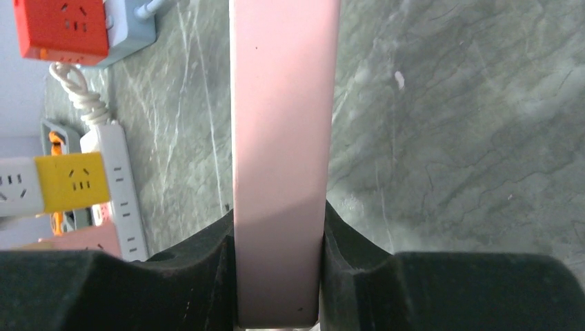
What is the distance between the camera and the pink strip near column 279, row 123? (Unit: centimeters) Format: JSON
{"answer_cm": 7.9}
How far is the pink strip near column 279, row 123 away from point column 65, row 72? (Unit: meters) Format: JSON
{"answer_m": 0.378}
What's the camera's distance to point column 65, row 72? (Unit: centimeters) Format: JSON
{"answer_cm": 33.7}
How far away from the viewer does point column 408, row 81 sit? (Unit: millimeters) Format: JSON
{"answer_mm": 133}
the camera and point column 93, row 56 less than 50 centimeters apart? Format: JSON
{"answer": true}
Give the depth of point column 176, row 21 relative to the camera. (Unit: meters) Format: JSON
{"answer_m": 0.255}
